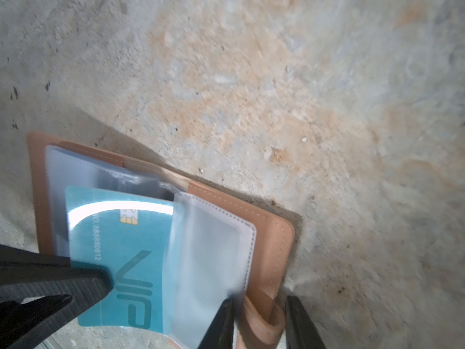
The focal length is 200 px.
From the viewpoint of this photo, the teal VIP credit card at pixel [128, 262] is 11.4cm away.
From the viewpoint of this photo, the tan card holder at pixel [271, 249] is 9.2cm away.
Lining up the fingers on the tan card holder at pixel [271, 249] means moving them 0.4cm right and 2.5cm up.
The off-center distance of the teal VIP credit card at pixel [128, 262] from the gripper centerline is 7.5cm left.
